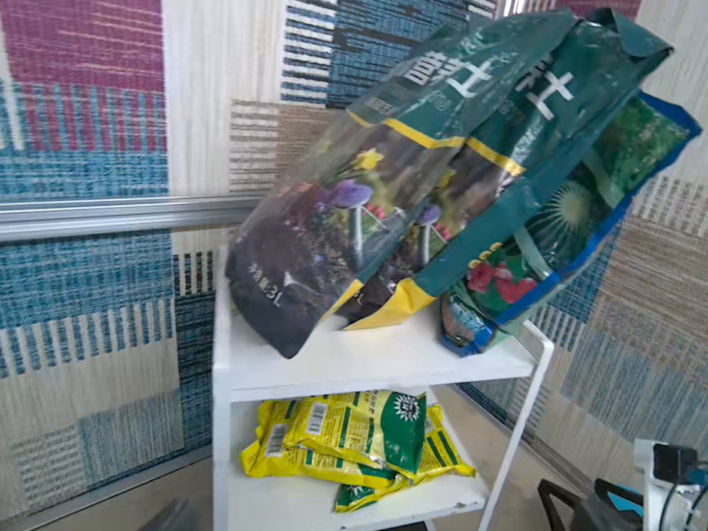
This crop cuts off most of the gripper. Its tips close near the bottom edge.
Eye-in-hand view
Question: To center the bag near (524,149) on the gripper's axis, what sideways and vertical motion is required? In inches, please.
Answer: 4.0 inches to the right, then 1.1 inches up

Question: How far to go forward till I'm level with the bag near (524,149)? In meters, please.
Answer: 0.259 meters

